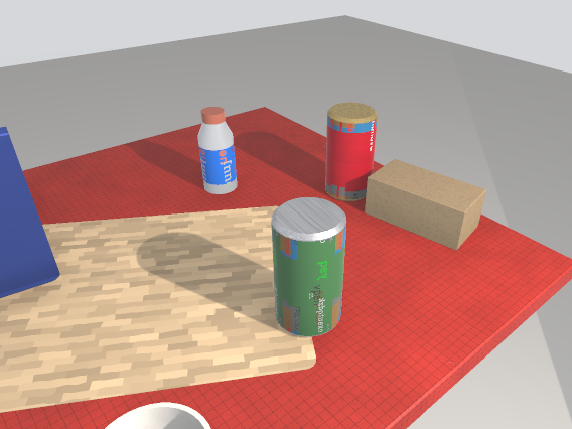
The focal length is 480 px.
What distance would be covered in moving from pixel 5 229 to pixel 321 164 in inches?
17.70

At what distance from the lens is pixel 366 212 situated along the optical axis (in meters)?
0.644

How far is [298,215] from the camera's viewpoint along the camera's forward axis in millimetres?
422

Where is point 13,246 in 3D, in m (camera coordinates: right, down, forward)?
(-0.247, 0.029, 0.469)

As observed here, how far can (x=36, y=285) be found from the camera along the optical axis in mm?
537

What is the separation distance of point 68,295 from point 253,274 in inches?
7.48

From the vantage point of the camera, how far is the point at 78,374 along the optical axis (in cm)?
44.0

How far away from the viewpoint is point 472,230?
0.601m

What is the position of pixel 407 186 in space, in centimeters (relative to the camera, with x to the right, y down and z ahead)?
(15.2, -3.5, 59.3)

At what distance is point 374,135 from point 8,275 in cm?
43.9

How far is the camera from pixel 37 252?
49.3cm

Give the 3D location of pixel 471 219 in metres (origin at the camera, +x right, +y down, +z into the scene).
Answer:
(0.229, 0.005, 0.577)

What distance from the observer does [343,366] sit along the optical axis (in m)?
0.434

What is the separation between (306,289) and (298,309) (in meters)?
0.027

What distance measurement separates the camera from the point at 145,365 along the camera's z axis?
0.445m

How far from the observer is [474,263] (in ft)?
1.809

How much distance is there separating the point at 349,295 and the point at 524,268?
213 mm
